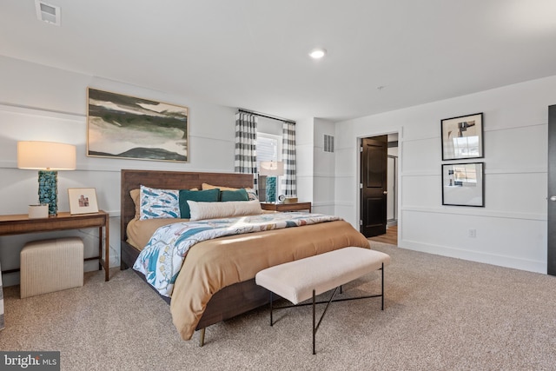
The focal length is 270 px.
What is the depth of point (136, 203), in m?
3.404
